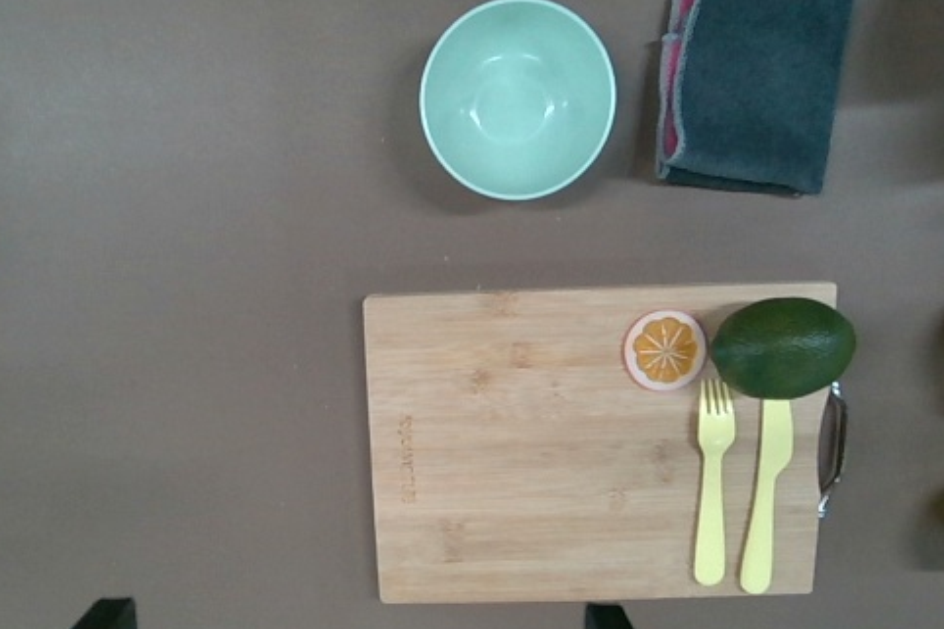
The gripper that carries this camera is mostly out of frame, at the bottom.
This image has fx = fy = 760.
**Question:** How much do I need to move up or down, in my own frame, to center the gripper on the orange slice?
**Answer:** Relative to where the jaws point in the wrist view, the orange slice is 0.015 m up.

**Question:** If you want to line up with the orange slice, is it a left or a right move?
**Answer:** Horizontally, the orange slice is offset from the gripper to the right.

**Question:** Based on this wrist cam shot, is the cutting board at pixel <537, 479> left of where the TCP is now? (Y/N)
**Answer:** N.

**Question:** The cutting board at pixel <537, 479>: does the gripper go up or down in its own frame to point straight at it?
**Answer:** In the gripper's frame, pointing straight at the cutting board at pixel <537, 479> requires the gripper to move down.

